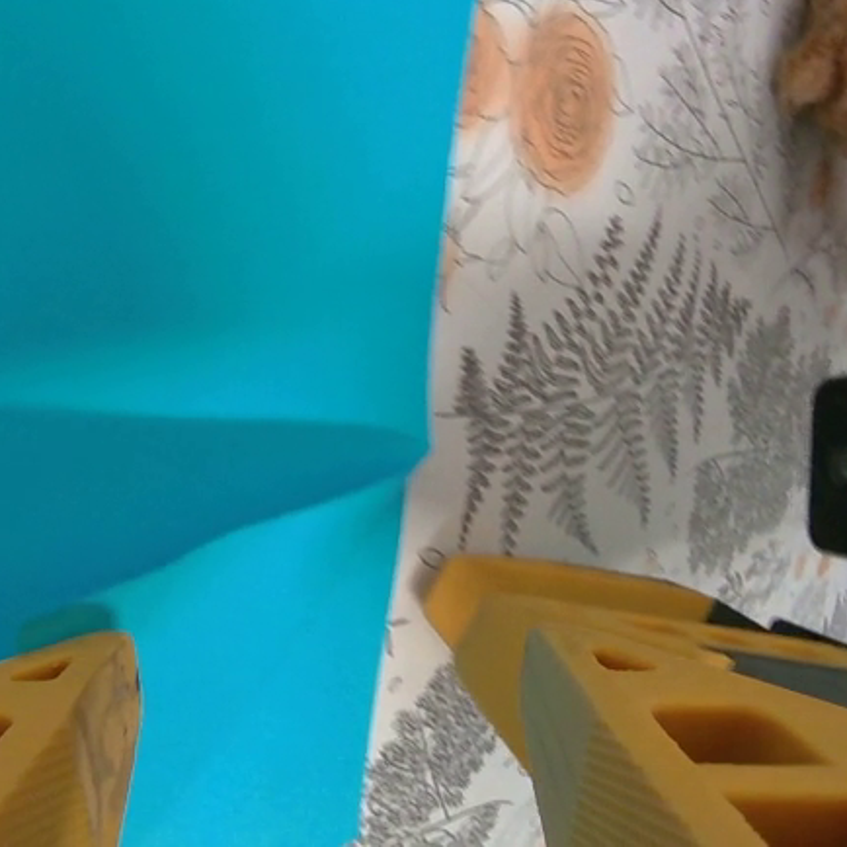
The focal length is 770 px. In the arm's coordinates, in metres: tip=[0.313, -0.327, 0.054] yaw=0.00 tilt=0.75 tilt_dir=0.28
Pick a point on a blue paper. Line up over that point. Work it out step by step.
Blue paper: pixel (186, 110)
Where the gripper would land: (154, 547)
Error right in the picture ≈ 0.011 m
Error up in the picture ≈ 0.068 m
Picture right, in the arm's axes = (cos(yaw), sin(yaw)) = (cos(0.00), sin(0.00)) = (1.000, 0.000)
Picture up, in the arm's axes = (-sin(yaw), cos(yaw)) = (0.000, 1.000)
Move = error right × picture right + error up × picture up = 0.011 × (1.000, 0.000) + 0.068 × (0.000, 1.000) = (0.011, 0.068) m
Goal = tip + move = (0.313, -0.327) + (0.011, 0.068) = (0.324, -0.259) m
Length of the move = √(0.011² + 0.068²) = 0.069 m
Lined up before moving (within 0.02 m)? 0.069 ≥ 0.02, so no
